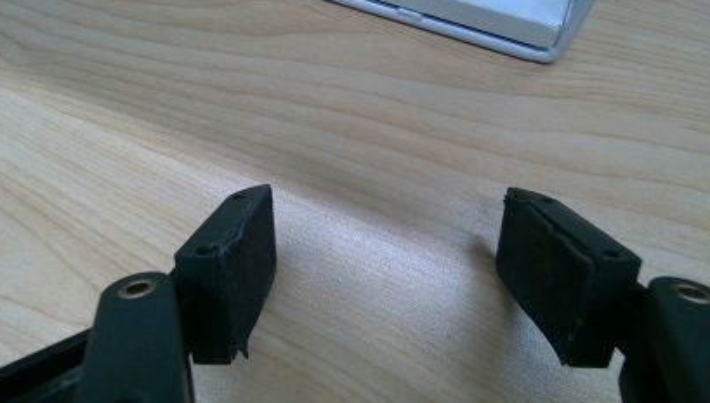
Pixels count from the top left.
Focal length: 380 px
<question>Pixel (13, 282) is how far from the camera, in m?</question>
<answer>0.103 m.</answer>
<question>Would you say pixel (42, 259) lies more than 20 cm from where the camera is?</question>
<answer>Nope.</answer>
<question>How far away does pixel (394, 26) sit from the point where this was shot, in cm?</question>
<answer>15.4 cm.</answer>
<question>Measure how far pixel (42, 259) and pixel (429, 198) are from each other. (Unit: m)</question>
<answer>0.113 m.</answer>
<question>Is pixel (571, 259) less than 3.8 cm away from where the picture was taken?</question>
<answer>Nope.</answer>
